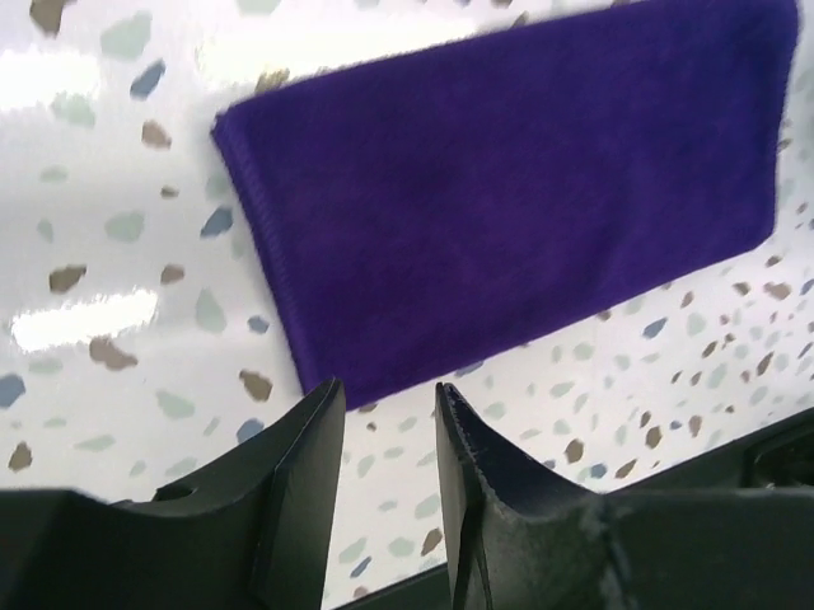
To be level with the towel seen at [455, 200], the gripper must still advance 117 mm.
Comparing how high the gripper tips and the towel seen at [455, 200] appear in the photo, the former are lower.
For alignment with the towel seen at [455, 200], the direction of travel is right.
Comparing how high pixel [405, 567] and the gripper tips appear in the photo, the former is lower.
